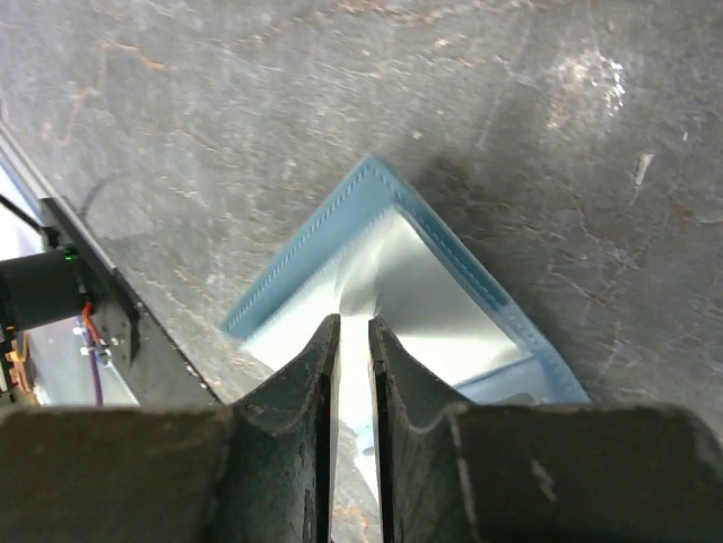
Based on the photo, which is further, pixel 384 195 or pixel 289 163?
pixel 289 163

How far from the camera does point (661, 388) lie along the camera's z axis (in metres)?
0.114

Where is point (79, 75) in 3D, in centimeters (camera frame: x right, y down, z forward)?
(-20.3, -14.3, 31.7)

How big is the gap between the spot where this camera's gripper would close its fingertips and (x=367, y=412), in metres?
0.057

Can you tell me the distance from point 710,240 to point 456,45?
0.270ft

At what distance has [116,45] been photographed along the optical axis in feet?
0.875

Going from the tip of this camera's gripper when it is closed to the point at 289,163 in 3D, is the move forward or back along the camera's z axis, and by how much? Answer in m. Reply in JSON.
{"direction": "forward", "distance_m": 0.039}

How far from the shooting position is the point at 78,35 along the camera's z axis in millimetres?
299

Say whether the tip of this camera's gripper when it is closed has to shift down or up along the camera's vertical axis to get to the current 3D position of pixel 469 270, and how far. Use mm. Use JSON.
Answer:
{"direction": "up", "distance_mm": 18}

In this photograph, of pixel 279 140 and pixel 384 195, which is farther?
pixel 279 140

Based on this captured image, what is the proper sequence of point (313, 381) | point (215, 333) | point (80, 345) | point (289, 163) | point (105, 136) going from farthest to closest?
1. point (80, 345)
2. point (105, 136)
3. point (215, 333)
4. point (289, 163)
5. point (313, 381)

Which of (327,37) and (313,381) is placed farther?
(327,37)

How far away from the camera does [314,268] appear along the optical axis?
16.0cm

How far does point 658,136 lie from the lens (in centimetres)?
10.1

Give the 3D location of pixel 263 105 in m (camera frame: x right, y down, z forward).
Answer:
(-0.041, -0.072, 0.190)

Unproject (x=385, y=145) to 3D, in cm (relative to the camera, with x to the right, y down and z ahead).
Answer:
(0.9, -4.4, 15.3)

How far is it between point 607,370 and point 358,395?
96mm

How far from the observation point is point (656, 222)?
0.345 feet

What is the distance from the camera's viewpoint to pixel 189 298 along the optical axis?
0.288m

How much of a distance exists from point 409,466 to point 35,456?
3.6 cm

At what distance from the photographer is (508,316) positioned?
0.431 feet

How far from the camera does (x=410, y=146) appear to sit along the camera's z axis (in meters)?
0.146

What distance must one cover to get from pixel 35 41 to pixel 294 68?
0.323 meters

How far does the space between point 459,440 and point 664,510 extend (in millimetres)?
14

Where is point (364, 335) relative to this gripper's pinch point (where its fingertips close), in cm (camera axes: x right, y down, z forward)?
(0.4, 0.5, 1.3)

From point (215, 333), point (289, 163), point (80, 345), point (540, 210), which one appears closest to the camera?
point (540, 210)

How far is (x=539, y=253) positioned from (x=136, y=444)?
118 millimetres
